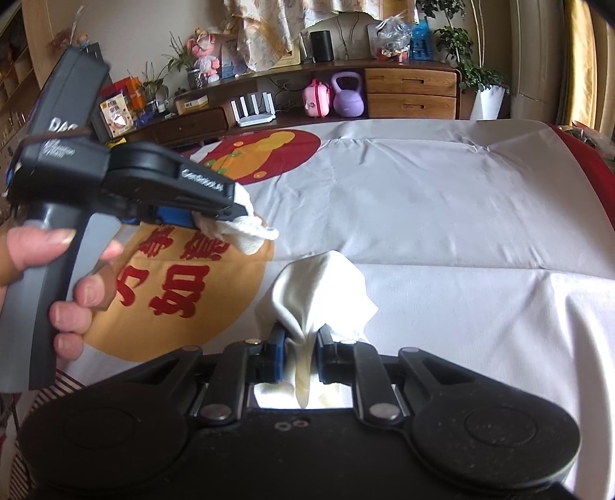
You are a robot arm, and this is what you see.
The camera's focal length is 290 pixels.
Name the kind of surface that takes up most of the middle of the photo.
A surface covered with a white sheet with printed red and orange designs
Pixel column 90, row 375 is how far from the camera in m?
0.190 m
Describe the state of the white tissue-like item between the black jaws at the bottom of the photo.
It is crumpled and bunched up.
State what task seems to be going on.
Hand-held grippers seem to be picking up or handling crumpled white tissues or cloths.
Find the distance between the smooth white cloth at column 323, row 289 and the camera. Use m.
0.136 m
